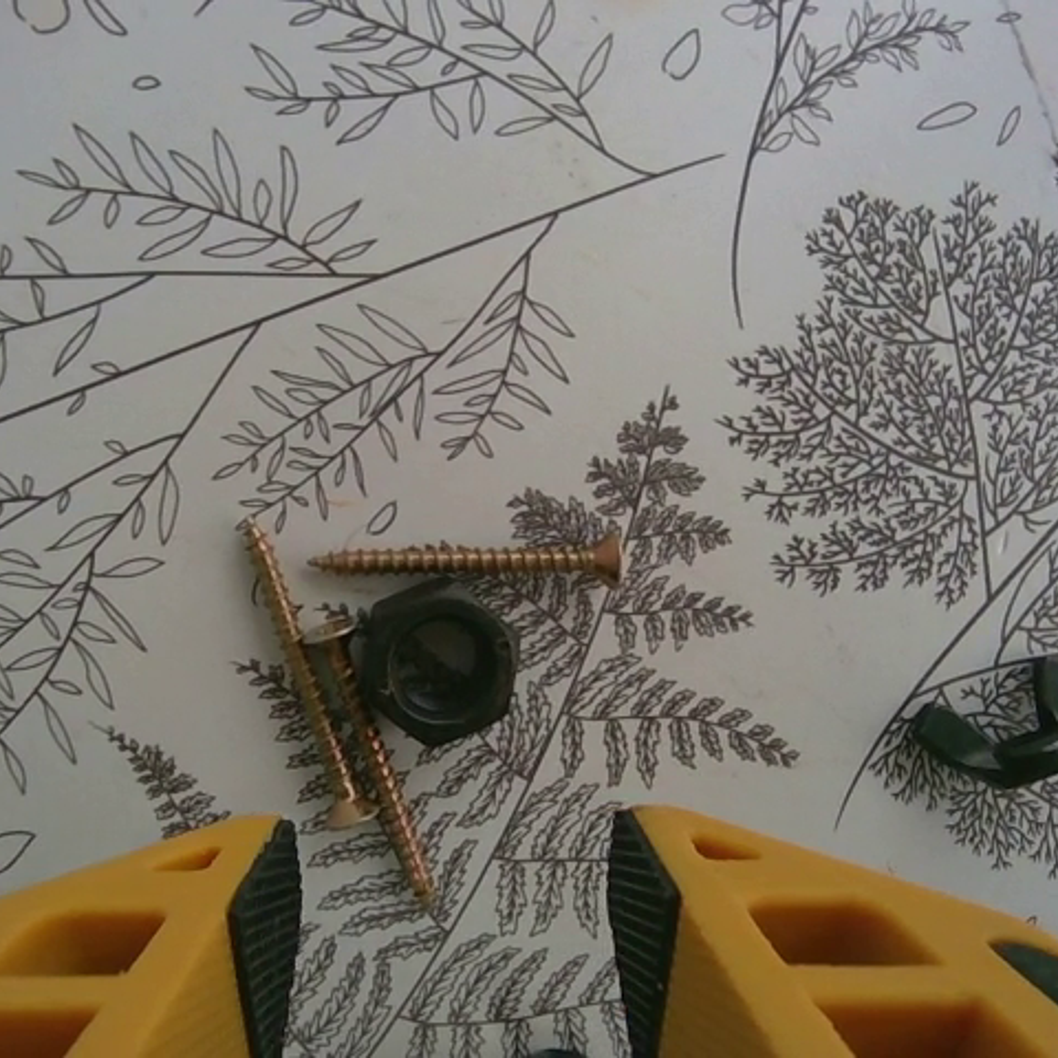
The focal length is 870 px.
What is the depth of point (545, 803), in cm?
11.7
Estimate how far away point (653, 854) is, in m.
0.078
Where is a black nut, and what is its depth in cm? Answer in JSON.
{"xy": [435, 651], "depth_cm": 10.8}
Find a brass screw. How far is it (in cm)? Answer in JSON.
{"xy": [351, 810], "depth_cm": 10.9}
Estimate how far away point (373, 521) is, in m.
0.110
